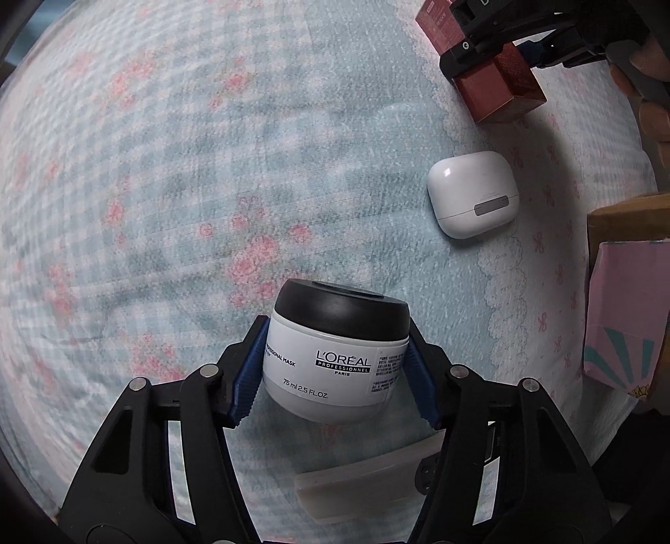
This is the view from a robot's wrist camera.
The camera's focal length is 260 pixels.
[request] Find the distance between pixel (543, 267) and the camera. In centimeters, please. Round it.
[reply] 14cm
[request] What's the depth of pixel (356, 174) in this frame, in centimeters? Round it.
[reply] 12cm
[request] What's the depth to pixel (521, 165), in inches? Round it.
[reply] 5in
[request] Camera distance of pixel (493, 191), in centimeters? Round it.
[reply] 12cm
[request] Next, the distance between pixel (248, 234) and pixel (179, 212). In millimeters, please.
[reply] 40mm
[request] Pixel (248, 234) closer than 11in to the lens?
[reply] yep
